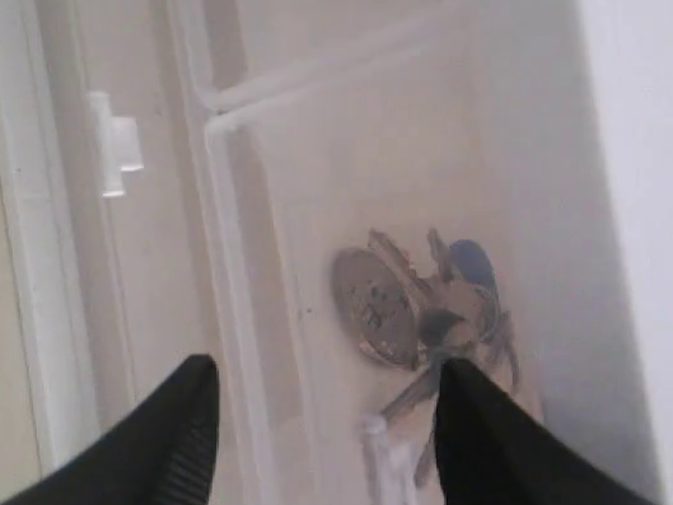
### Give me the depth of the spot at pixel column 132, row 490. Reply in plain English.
The camera is separated from the spot at pixel column 132, row 490 by 0.07 meters.

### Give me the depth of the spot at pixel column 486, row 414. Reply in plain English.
The camera is separated from the spot at pixel column 486, row 414 by 0.09 meters.

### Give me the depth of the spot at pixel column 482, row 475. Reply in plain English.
The camera is separated from the spot at pixel column 482, row 475 by 0.09 meters.

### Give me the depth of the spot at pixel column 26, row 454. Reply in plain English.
The camera is separated from the spot at pixel column 26, row 454 by 0.25 meters.

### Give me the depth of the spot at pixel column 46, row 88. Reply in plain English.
The camera is separated from the spot at pixel column 46, row 88 by 0.28 meters.

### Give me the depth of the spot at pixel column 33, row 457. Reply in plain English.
The camera is separated from the spot at pixel column 33, row 457 by 0.26 meters.

